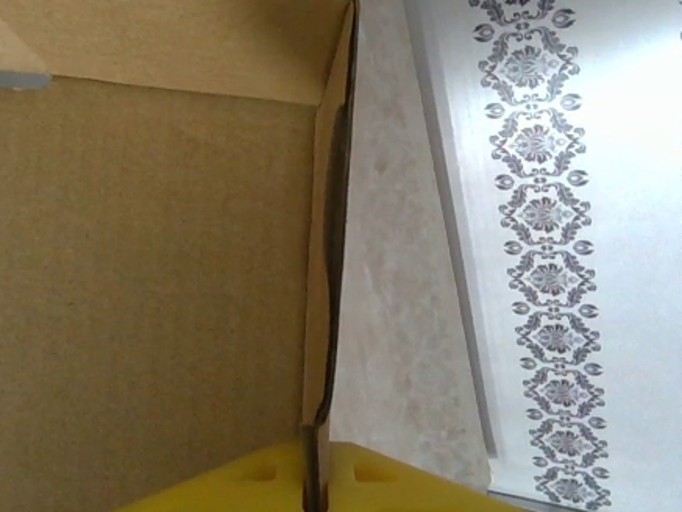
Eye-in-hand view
Tell me the distance from the viewpoint to point column 387, row 174. Answer in a sentence.
Answer:
Point column 387, row 174 appears at a camera distance of 412 mm.
Tell me the distance from the viewpoint to point column 108, row 294. Answer in a sentence.
Answer:
Point column 108, row 294 appears at a camera distance of 115 mm.
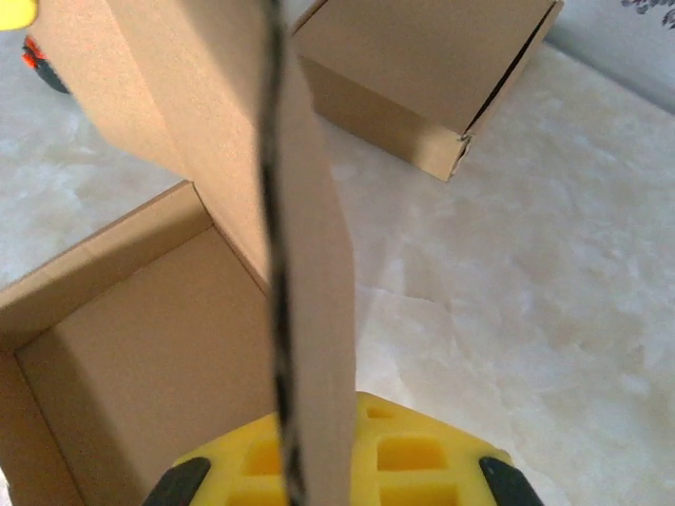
Tell me the distance from the viewpoint to point column 114, row 315. Answer in a sentence.
Answer:
Point column 114, row 315 appears at a camera distance of 265 mm.
Tell me the distance from the viewpoint to point column 621, row 197. Answer in a sentence.
Answer:
Point column 621, row 197 appears at a camera distance of 302 mm.
